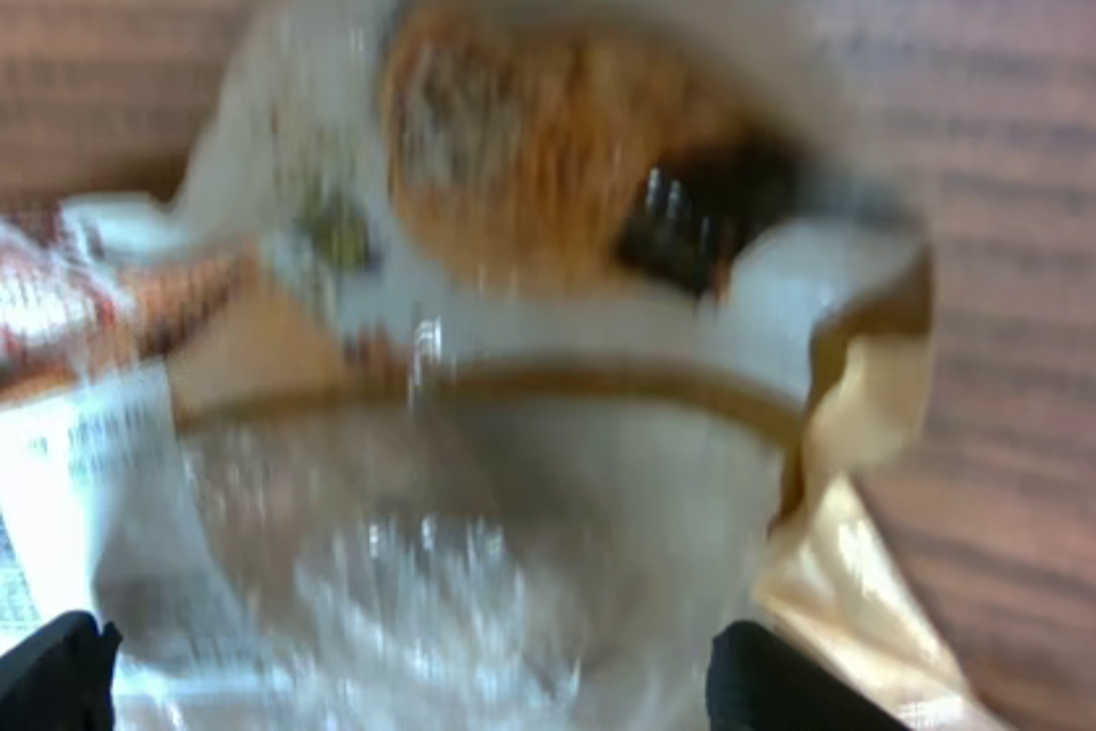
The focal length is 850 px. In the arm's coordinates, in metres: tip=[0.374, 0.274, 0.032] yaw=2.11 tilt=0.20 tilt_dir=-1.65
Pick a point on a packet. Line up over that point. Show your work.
Packet: at (415, 415)
Going straight down, the gripper lands at: (473, 506)
Gap right in the picture ≈ -0.006 m
Gap up in the picture ≈ 0.021 m
Picture right, in the arm's axes = (cos(yaw), sin(yaw)) = (cos(2.11), sin(2.11)) = (-0.513, 0.858)
Picture up, in the arm's axes = (-sin(yaw), cos(yaw)) = (-0.858, -0.513)
Move = gap right × picture right + gap up × picture up = -0.006 × (-0.513, 0.858) + 0.021 × (-0.858, -0.513) = (-0.015, -0.016) m
Target = tip + move = (0.374, 0.274) + (-0.015, -0.016) = (0.359, 0.258) m
Distance to move = √((-0.015)² + (-0.016)²) = 0.022 m
Lined up to begin with (within 0.02 m)? 0.022 ≥ 0.02, so no
